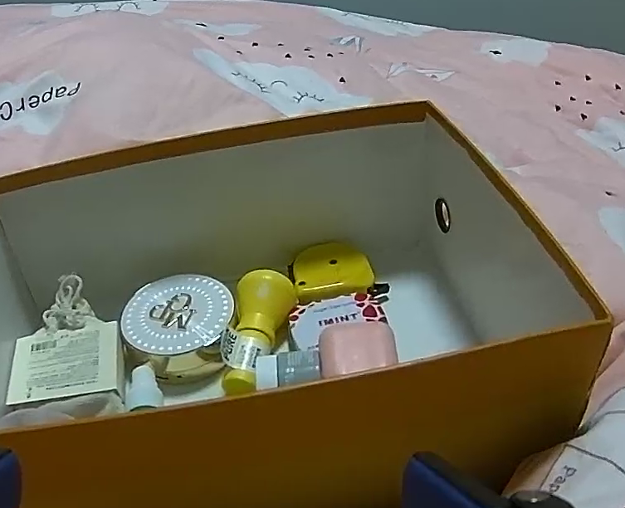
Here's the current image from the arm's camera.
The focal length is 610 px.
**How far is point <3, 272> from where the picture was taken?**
363 millimeters

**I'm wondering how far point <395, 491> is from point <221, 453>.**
89 millimeters

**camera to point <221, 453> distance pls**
227 millimeters

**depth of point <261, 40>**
1034 millimeters

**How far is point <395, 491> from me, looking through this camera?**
267 millimeters

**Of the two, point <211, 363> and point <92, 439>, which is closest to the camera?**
point <92, 439>

